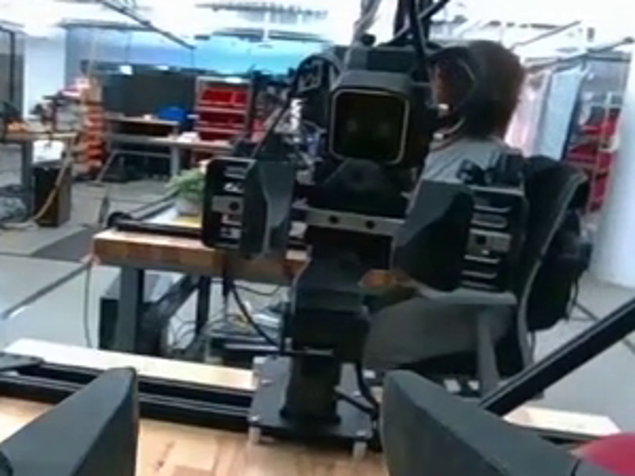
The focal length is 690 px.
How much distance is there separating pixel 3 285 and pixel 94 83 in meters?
2.135

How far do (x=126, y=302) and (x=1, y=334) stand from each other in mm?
1700

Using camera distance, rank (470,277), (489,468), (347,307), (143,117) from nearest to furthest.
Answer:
(489,468) → (470,277) → (347,307) → (143,117)

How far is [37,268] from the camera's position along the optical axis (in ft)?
14.997

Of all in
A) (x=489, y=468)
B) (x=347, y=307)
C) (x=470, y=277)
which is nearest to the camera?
(x=489, y=468)

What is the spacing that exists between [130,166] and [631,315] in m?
5.423

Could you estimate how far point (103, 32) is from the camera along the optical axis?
553.7 centimetres

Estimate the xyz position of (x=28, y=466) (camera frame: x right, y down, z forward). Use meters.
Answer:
(-0.030, 0.023, 0.066)

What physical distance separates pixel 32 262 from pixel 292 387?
444.6 centimetres

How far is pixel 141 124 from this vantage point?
5572 millimetres

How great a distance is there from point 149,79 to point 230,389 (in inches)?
202.20

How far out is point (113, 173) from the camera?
573.3 cm

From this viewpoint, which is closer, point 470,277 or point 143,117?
point 470,277

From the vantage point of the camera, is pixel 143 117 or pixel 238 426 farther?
pixel 143 117

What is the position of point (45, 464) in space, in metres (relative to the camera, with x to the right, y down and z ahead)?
(-0.028, 0.023, 0.067)

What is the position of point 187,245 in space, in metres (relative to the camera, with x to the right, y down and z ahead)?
(-0.337, 0.019, 1.748)

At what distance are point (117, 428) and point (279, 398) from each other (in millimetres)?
689

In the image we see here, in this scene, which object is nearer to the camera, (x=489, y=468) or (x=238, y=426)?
(x=489, y=468)

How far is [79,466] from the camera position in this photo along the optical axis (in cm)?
6.7

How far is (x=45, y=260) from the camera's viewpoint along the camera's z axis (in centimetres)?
475.9

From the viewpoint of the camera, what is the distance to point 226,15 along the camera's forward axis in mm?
5433

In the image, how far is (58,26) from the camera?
18.082ft

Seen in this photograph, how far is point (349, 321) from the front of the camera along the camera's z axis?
0.693m
